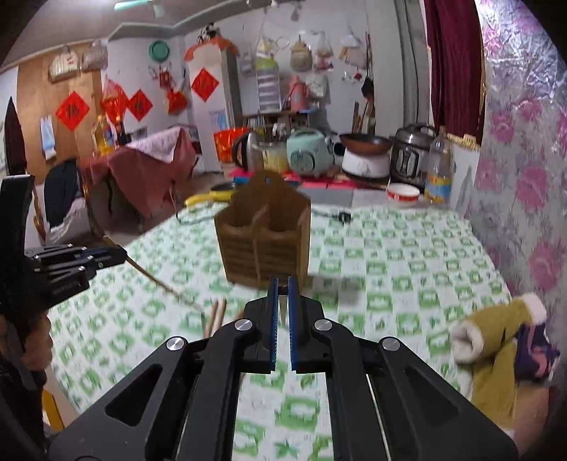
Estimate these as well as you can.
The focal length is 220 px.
Q1. Range to the surface at column 358, row 151? Roughly is fine. Tell me briefly.
A1. 84 cm or so.

Q2. The surface at column 212, row 177 is how far from the camera? Roughly is fine. Tell me briefly.
A2. It's 265 cm away.

Q3. Tell me the distance from the camera to the surface at column 287, row 68. Roughly is fine. Tell me briefly.
A3. The depth is 200 cm.

